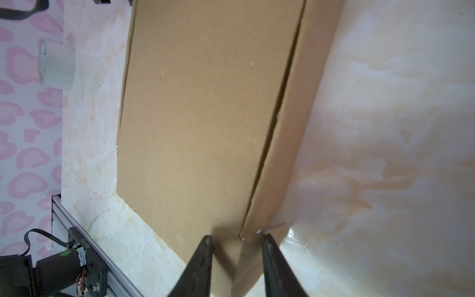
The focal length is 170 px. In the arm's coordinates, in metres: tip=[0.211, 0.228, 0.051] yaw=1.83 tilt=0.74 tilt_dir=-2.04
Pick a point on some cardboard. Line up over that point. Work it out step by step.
Cardboard: pixel (225, 63)
Going straight down, the gripper lands at: (234, 244)
Offset right in the picture ≈ 0.001 m
Offset up in the picture ≈ 0.093 m
Picture right, in the arm's axes = (cos(yaw), sin(yaw)) = (cos(1.83), sin(1.83)) = (-0.256, 0.967)
Picture up, in the arm's axes = (-sin(yaw), cos(yaw)) = (-0.967, -0.256)
Move = offset right · picture right + offset up · picture up = 0.001 · (-0.256, 0.967) + 0.093 · (-0.967, -0.256) = (-0.090, -0.023) m
Target = tip + move = (0.211, 0.228) + (-0.090, -0.023) = (0.121, 0.205) m
Distance to move = √((-0.090)² + (-0.023)²) = 0.093 m
Lined up to begin with (within 0.02 m)? 0.093 ≥ 0.02, so no
